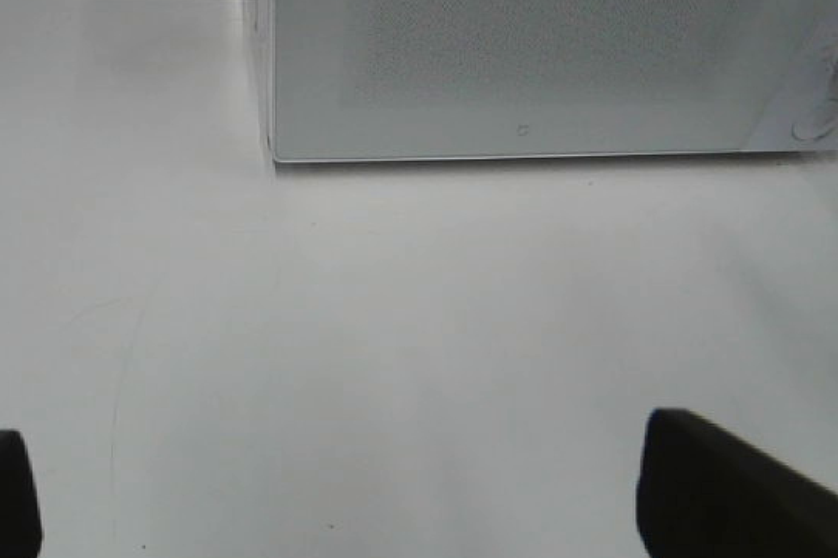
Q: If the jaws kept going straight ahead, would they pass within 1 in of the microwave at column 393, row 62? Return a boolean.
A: false
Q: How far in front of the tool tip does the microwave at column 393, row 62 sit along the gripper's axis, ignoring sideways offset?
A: around 15.4 in
